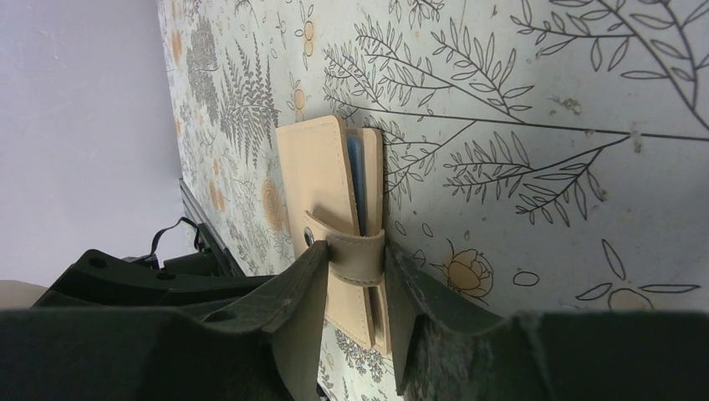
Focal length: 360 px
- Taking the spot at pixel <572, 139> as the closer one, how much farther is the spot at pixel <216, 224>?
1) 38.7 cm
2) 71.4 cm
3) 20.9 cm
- 1
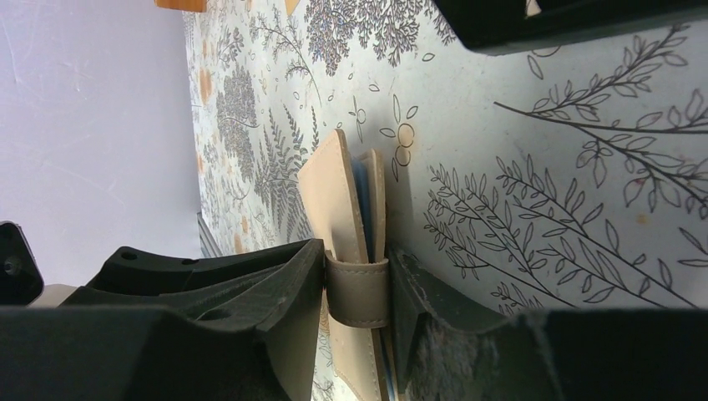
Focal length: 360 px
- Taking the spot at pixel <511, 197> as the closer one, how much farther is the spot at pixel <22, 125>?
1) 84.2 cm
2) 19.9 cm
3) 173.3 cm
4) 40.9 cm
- 4
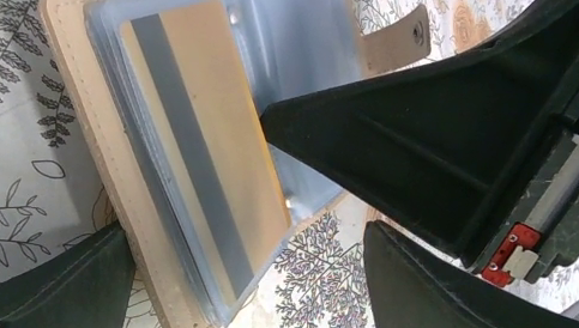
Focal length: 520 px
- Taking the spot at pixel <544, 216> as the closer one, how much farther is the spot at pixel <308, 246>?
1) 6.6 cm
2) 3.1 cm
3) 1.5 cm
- 1
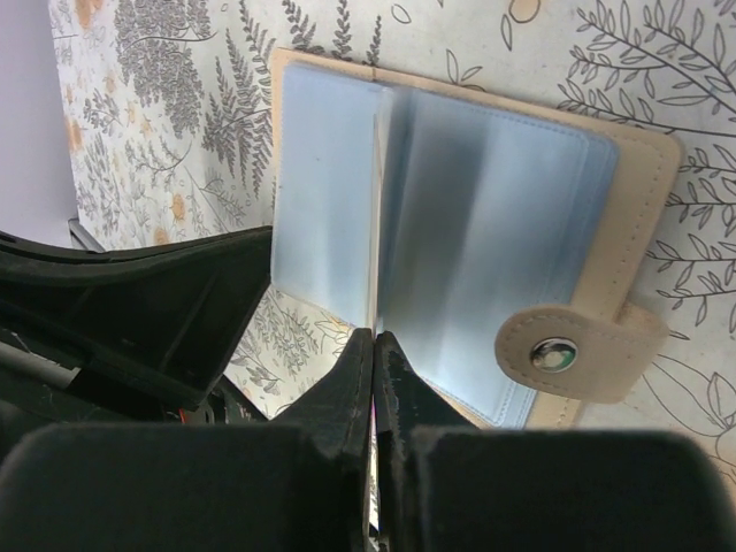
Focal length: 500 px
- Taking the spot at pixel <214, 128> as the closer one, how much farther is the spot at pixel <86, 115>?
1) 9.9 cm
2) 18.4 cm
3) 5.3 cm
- 2
